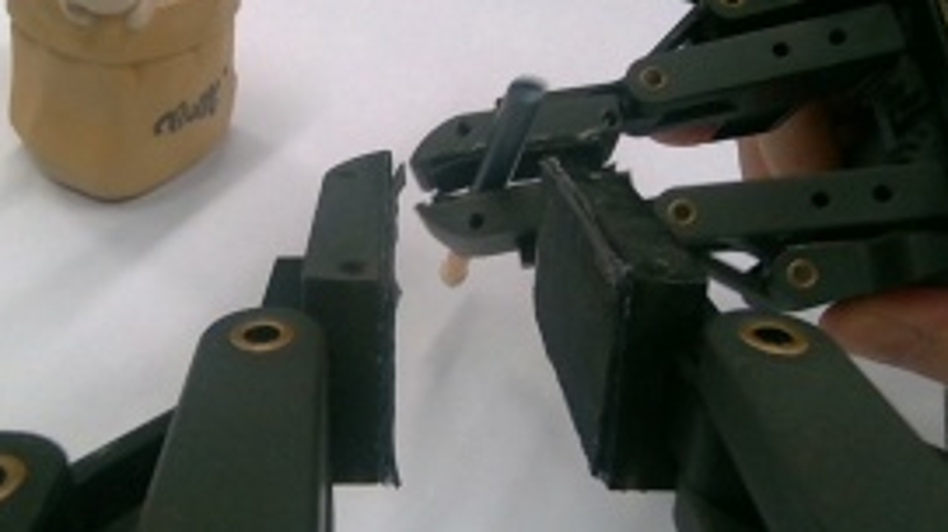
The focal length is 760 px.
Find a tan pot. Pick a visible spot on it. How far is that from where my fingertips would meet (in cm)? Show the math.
Where the fingertips would meet: pixel (459, 223), depth ≈ 11.2 cm
Tan pot: pixel (120, 92), depth ≈ 25.1 cm
Ahead = object depth - fingertip depth = 25.1 - 11.2 = 13.9 cm
Right of the fingertips ≈ -10.0 cm
Down from the fingertips ≈ -4.1 cm
Straight-line distance = sqrt(ahead^2 + right^2 + down^2) = sqrt(13.9^2 + (-10.0)^2 + (-4.1)^2) = 17.6 cm
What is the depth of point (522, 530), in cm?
22.0
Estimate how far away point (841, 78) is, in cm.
14.3
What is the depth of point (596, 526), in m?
0.225
